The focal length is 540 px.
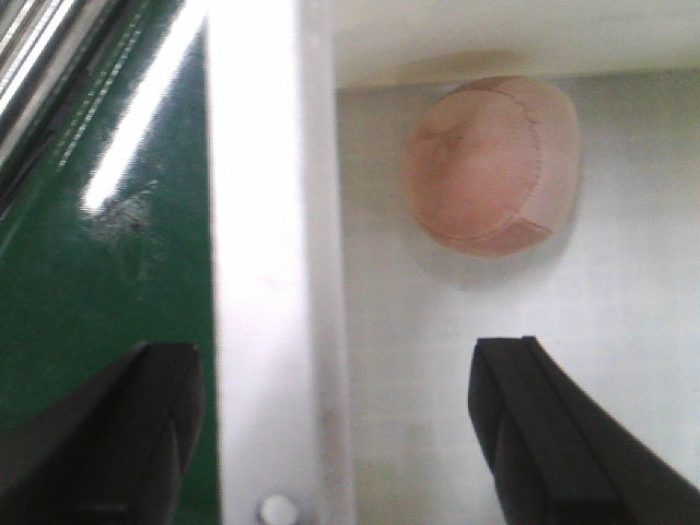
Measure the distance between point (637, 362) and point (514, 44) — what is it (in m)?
0.179

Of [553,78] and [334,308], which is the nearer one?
[334,308]

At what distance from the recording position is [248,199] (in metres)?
0.103

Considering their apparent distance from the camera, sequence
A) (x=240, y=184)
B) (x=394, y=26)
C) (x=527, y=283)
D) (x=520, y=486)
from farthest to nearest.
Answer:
(x=527, y=283) → (x=394, y=26) → (x=240, y=184) → (x=520, y=486)

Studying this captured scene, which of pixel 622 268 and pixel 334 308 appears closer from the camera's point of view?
pixel 334 308

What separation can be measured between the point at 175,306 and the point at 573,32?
0.803ft

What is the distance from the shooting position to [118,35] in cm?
33.0

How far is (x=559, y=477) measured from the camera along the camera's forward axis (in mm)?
72

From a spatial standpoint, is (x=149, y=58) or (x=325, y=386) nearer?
(x=325, y=386)

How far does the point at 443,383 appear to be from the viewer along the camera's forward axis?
289 millimetres

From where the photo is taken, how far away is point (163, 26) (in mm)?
323

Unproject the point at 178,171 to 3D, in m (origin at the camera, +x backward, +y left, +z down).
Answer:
(-0.317, 0.091, -0.039)

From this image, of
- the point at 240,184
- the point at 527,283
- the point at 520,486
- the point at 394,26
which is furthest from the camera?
the point at 527,283

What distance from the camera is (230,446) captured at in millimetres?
99

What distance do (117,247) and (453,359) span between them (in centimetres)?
19.8

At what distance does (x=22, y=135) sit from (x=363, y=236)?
20.5 cm

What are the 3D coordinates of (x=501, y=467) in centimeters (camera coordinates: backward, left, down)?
(-9.2, -2.8, 3.9)

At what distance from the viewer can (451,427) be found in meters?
0.287

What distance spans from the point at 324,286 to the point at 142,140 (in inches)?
9.71

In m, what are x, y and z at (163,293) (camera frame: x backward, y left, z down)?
(-0.314, 0.099, 0.032)

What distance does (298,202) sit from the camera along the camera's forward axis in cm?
10.4

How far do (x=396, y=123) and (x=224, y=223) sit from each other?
0.208 m

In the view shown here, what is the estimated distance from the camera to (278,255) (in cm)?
10.2
